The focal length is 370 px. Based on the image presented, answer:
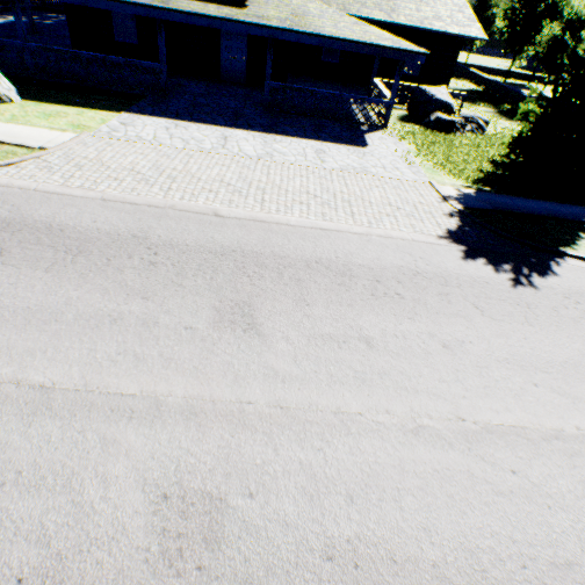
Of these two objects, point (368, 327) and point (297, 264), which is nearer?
point (368, 327)

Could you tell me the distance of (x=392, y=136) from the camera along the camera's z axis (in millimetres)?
14230

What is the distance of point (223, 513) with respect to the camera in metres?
3.67

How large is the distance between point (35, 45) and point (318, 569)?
18116 millimetres

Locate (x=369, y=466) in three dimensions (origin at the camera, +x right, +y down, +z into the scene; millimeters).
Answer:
(855, 1888, 4163)

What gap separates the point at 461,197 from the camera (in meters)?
10.1

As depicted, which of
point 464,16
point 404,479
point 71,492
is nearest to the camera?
point 71,492

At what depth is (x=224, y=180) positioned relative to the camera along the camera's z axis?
9.06m

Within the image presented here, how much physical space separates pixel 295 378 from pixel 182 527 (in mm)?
1995

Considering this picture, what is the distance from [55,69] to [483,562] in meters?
20.5

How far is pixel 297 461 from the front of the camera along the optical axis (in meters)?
4.12

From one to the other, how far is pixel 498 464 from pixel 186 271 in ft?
17.0

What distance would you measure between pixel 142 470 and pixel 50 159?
812 cm

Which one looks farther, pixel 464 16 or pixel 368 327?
pixel 464 16

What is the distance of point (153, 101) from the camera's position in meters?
13.7

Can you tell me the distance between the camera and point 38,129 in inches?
393

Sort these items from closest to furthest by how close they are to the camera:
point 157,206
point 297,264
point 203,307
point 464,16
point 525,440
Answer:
point 525,440
point 203,307
point 297,264
point 157,206
point 464,16

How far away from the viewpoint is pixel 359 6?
768 inches

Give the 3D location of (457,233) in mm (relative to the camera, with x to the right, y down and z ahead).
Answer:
(3918, -1405, 8558)

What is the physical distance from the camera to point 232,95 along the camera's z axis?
1596 centimetres

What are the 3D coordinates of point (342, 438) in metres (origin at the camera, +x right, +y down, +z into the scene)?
(0.59, 1.67, 4.38)

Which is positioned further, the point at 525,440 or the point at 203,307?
the point at 203,307

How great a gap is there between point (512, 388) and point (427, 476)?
206cm
